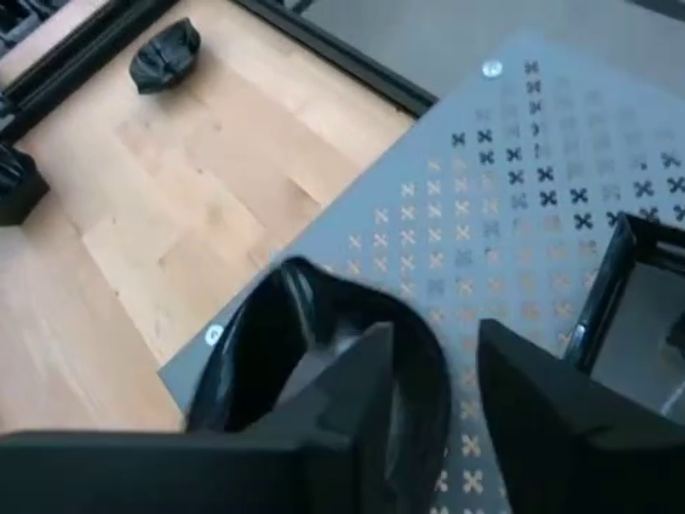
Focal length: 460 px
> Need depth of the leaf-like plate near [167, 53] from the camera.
52 centimetres.
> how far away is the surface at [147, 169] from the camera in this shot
50 centimetres.
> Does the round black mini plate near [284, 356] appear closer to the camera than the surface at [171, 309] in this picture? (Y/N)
Y.
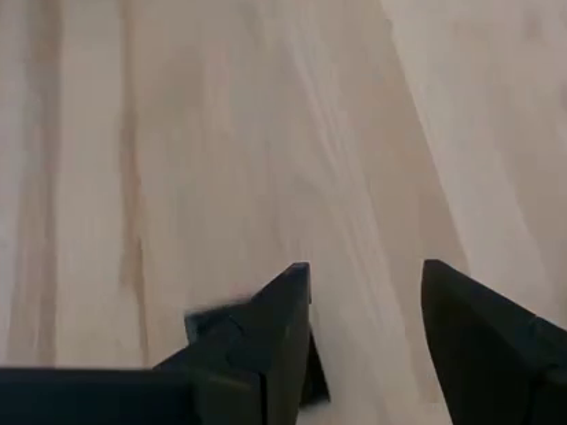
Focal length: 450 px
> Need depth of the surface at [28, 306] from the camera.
25 centimetres.
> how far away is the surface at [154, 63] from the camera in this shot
31 centimetres.
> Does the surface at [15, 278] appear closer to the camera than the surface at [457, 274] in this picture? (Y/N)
N.
